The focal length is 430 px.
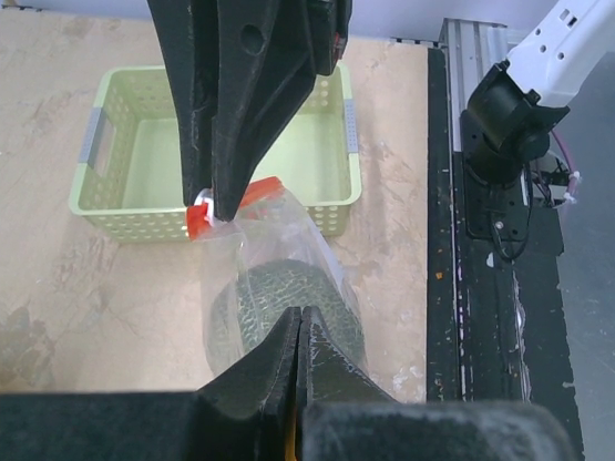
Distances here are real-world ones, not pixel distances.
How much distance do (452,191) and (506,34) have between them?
322 mm

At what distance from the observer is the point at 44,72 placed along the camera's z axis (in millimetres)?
654

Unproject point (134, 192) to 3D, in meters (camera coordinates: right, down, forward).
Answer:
(-0.213, -0.047, 0.543)

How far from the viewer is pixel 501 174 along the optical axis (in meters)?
0.503

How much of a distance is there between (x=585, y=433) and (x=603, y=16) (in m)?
0.373

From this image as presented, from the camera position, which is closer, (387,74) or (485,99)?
(485,99)

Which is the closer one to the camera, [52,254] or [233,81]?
[233,81]

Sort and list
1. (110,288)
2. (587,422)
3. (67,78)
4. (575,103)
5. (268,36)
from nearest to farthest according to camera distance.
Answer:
(268,36), (587,422), (110,288), (575,103), (67,78)

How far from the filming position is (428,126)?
0.592 meters

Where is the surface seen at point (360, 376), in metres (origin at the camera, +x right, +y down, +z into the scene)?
(0.011, 0.029, 0.085)

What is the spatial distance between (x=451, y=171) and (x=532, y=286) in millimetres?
177

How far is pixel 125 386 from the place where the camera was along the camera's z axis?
1.414 ft

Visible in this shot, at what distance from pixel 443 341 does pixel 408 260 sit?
0.324ft

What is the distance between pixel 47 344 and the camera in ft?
1.488

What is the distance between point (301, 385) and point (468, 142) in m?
0.549

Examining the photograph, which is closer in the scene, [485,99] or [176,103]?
[176,103]

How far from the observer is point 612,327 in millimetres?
439

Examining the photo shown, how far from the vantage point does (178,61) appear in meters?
0.155

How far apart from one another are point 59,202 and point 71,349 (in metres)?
0.192

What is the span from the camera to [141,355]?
1.462 ft

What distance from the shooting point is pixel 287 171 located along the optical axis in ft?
1.821

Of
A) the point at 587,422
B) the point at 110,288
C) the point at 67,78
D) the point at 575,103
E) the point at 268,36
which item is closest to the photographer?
the point at 268,36

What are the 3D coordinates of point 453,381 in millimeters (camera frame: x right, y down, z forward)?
(149, 154, 426)
